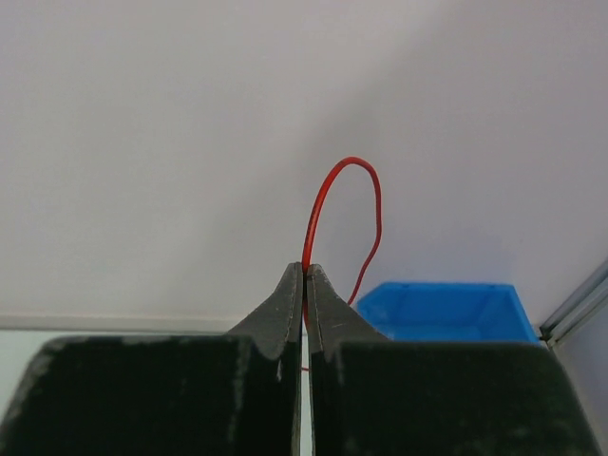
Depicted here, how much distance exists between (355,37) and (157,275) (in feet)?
1.431

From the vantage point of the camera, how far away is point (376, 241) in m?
0.511

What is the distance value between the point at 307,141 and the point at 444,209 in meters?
0.200

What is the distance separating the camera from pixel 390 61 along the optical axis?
13.41 inches

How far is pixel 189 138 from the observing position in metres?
0.397

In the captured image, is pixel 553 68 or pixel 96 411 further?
pixel 553 68

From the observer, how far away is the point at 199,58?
0.338 m

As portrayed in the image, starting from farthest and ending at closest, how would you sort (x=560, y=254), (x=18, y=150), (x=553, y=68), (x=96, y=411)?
(x=560, y=254)
(x=18, y=150)
(x=553, y=68)
(x=96, y=411)

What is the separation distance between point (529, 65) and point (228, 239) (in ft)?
1.294

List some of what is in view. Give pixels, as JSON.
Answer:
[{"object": "held red cable", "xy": [351, 160]}]

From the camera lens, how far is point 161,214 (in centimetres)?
47.5

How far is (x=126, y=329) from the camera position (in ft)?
2.103

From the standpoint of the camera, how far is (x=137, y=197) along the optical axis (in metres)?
0.454

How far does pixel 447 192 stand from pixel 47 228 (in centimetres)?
52.5

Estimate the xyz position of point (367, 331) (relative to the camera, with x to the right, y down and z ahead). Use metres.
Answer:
(0.013, 0.022, 0.082)

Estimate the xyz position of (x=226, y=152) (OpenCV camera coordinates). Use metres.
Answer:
(-0.090, -0.086, 0.409)

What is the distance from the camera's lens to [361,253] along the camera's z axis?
530mm

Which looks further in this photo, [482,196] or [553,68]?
[482,196]
